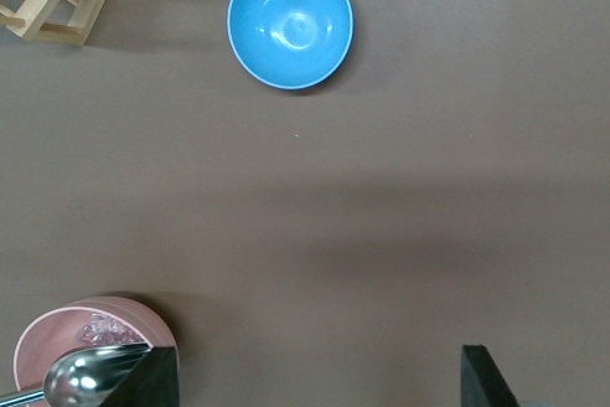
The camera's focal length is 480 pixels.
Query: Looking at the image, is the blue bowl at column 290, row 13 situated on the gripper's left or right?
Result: Left.
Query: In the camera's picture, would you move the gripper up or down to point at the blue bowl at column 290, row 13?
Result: Up.
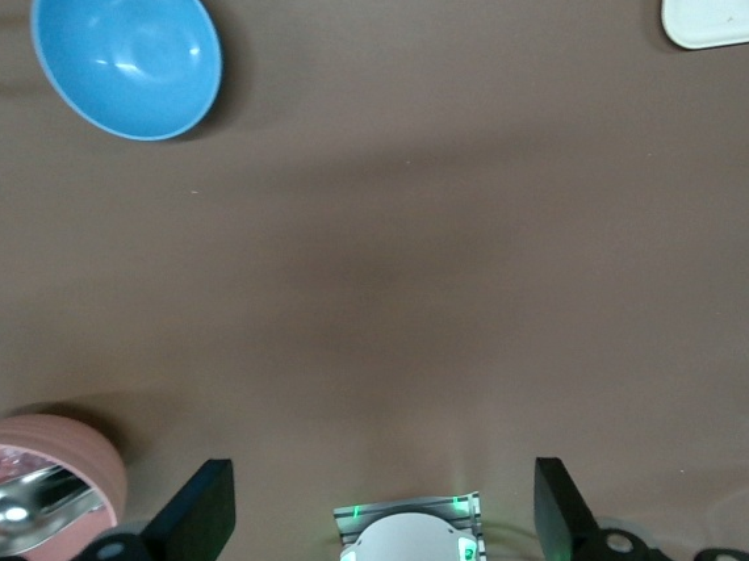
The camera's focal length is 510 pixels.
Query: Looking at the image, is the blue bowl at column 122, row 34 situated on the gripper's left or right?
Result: Left.
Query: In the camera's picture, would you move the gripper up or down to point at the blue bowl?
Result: Up.
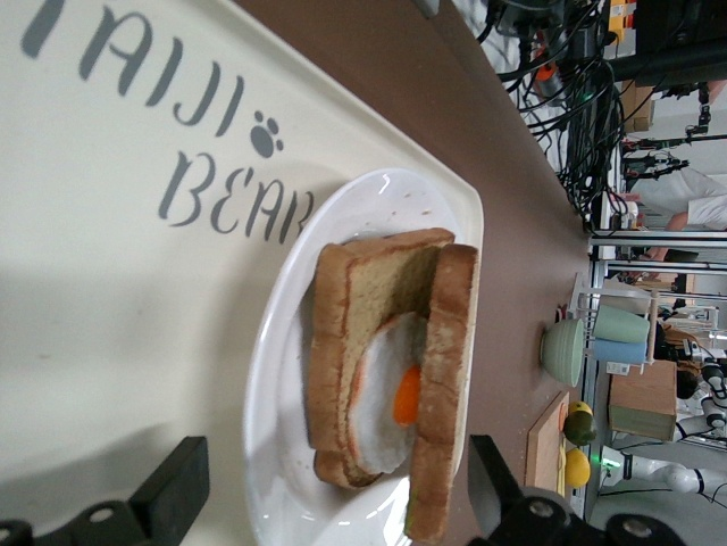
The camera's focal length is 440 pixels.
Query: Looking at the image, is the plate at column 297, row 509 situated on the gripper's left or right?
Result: Left.
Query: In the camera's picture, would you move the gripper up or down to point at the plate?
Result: Down.
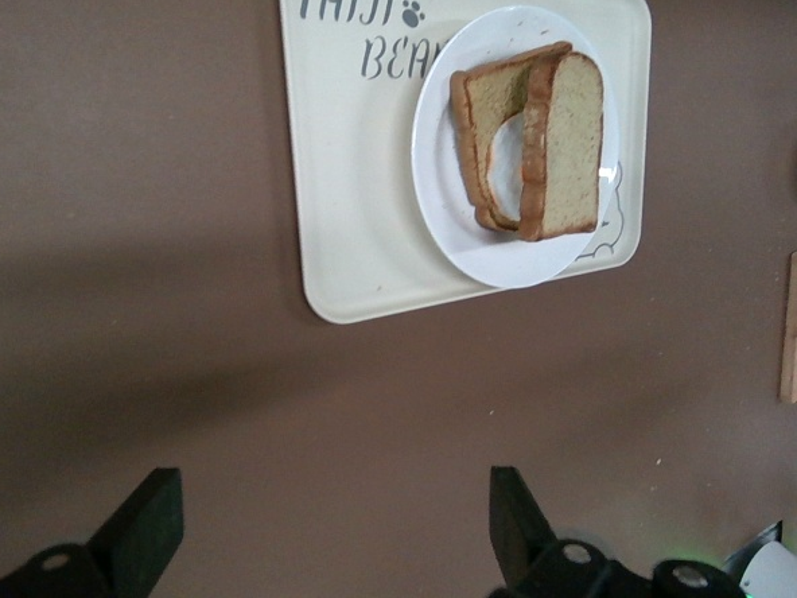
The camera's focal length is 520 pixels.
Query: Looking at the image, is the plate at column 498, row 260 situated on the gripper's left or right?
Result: Right.
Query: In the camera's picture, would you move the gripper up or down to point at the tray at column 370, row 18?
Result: Up.
